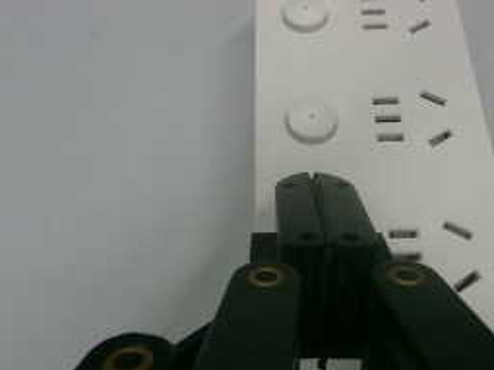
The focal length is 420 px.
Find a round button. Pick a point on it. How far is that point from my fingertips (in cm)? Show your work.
Where the fingertips would meet: pixel (303, 214), depth: about 10.8 cm
Round button: pixel (312, 121), depth: about 12.4 cm
Ahead = object depth - fingertip depth = 12.4 - 10.8 = 1.6 cm
Right of the fingertips: about 0.3 cm
Down from the fingertips: about -2.8 cm
Straight-line distance = sqrt(ahead^2 + right^2 + down^2) = sqrt(1.6^2 + 0.3^2 + (-2.8)^2) = 3.2 cm
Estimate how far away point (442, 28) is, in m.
0.138
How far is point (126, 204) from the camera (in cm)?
14.9
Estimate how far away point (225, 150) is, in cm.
15.6
